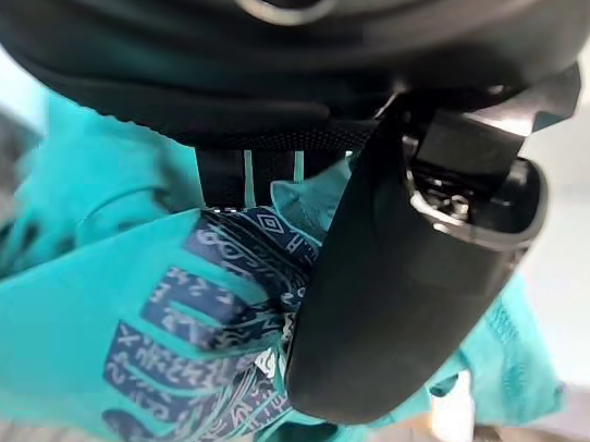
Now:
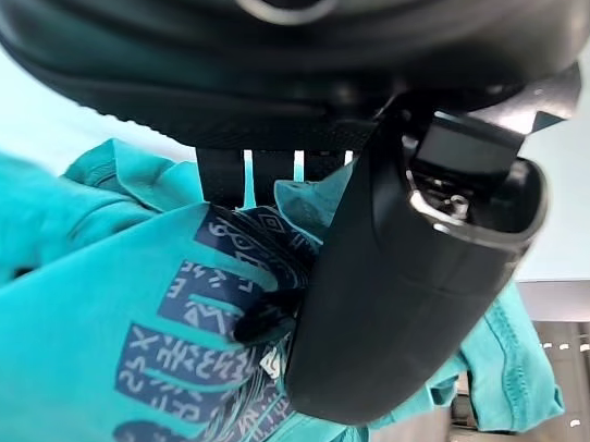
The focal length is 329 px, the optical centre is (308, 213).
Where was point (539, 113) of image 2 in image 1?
on the gripper
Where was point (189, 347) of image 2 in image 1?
moved
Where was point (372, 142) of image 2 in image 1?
on the gripper
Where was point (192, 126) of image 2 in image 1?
on the gripper
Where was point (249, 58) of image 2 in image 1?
on the gripper
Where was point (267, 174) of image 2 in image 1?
on the gripper
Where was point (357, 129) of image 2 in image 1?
on the gripper
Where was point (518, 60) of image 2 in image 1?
on the gripper
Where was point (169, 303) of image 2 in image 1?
moved
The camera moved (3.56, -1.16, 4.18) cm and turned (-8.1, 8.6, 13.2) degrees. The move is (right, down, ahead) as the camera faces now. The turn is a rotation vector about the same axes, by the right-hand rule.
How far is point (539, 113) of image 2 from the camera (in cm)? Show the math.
In image 1: it moves with the camera, so can't triangulate
Depth by eye ≈ 6.0 cm
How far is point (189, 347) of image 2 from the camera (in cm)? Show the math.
In image 1: it moved, so can't triangulate
Depth by eye ≈ 8.3 cm
